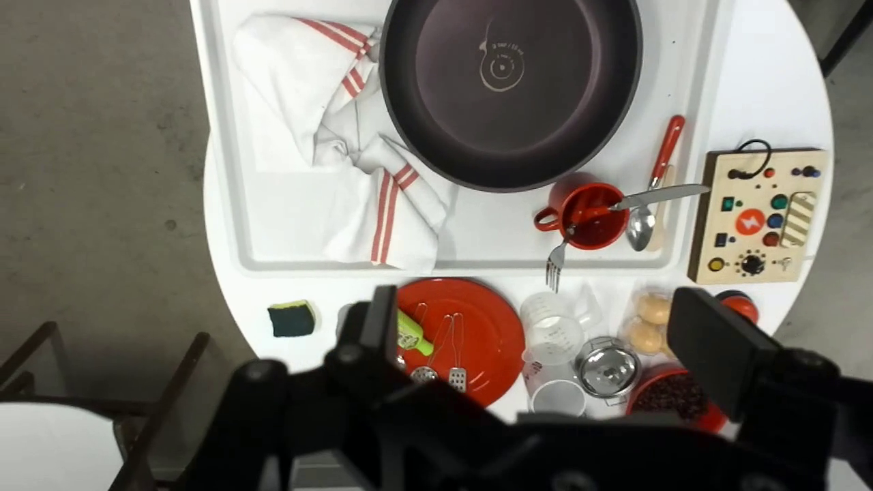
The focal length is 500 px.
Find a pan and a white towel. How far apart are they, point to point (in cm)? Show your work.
Pan: at (507, 101), depth ≈ 64.6 cm
White towel: at (286, 88), depth ≈ 60.5 cm
Offset in the image plane ≈ 27.3 cm
Depth offset = 64.6 − 60.5 = 4.1 cm
Distance = √(offset in the image plane² + depth offset²) = √(27.3² + 4.1²) = 27.6 cm
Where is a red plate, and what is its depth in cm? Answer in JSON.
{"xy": [492, 320], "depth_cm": 76.4}
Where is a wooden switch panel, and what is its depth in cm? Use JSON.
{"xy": [758, 217], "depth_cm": 68.4}
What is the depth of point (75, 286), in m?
1.60
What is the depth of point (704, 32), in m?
0.62
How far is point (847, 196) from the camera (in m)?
1.50
